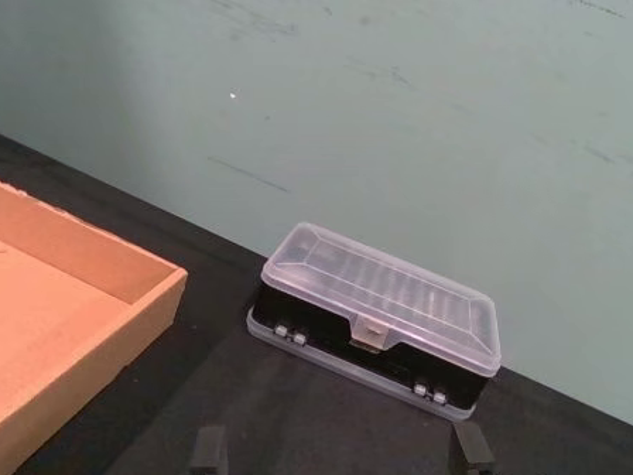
- depth to point (630, 113): 57 cm
- depth to point (276, 245): 76 cm
- depth to point (173, 164): 76 cm
